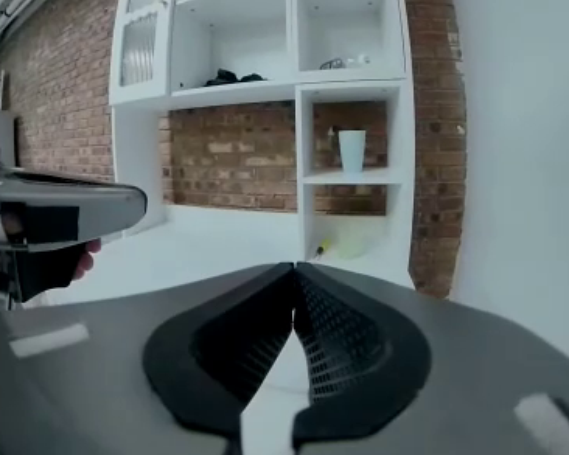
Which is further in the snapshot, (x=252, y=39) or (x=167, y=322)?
(x=252, y=39)

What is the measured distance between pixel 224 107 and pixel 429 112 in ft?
2.78

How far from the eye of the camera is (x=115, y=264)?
26.97 inches

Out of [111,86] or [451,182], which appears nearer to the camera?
[111,86]

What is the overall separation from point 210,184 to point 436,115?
1.00 meters

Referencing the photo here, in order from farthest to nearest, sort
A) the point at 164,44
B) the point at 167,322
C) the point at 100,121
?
1. the point at 100,121
2. the point at 164,44
3. the point at 167,322

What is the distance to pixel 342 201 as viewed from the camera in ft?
3.04

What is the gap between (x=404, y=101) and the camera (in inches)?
18.59

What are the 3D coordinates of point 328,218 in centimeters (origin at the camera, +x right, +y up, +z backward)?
(16.2, 3.1, -86.6)

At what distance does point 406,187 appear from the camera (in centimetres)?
55.2

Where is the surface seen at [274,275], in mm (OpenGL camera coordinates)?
(-4, -21, -106)

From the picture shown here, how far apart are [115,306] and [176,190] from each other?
116.5 centimetres

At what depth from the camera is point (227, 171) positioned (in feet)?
3.29

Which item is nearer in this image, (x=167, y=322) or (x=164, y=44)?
(x=167, y=322)

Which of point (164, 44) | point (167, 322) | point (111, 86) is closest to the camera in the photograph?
point (167, 322)

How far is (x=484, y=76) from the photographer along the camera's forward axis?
0.52 metres

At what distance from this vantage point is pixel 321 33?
0.64 meters

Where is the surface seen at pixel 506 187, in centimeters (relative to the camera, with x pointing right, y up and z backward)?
(67.1, 7.6, -54.7)

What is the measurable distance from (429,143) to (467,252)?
471mm

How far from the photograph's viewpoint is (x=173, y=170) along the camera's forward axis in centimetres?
107.6

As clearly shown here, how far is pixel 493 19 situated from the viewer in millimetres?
369

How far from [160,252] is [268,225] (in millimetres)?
400

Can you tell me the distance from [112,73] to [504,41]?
4.367 feet
